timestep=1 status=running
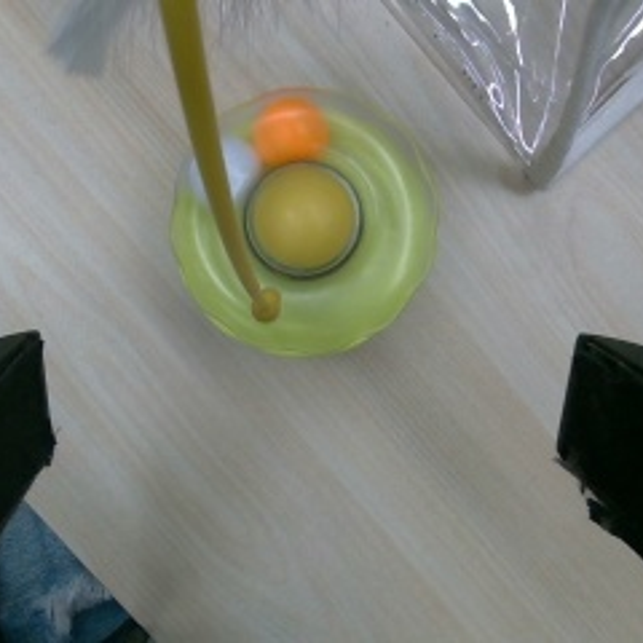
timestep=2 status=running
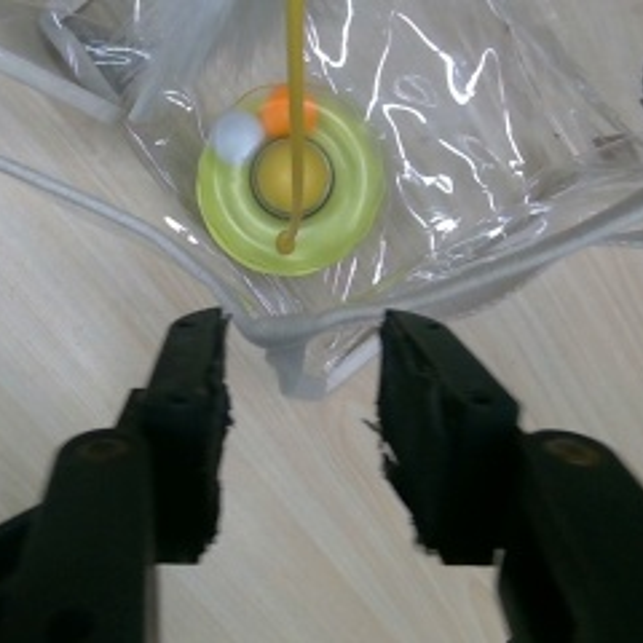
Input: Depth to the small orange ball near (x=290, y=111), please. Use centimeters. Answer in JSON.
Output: {"result_cm": 26.3}
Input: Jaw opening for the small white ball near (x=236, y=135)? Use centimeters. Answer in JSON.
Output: {"result_cm": 2.3}
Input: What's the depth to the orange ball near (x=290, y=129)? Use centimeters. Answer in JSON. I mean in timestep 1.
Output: {"result_cm": 18.1}
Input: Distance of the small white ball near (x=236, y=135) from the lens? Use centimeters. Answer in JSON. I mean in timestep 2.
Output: {"result_cm": 26.7}
